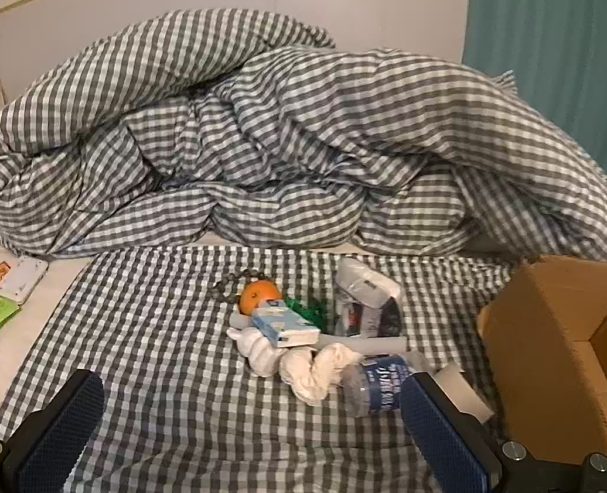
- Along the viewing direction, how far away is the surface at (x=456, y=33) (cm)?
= 114.8
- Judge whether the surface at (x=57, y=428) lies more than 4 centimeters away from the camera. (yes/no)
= Yes
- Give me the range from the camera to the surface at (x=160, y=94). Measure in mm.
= 492
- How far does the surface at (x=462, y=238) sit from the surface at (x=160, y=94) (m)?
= 0.542
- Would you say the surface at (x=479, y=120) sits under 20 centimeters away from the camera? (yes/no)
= No
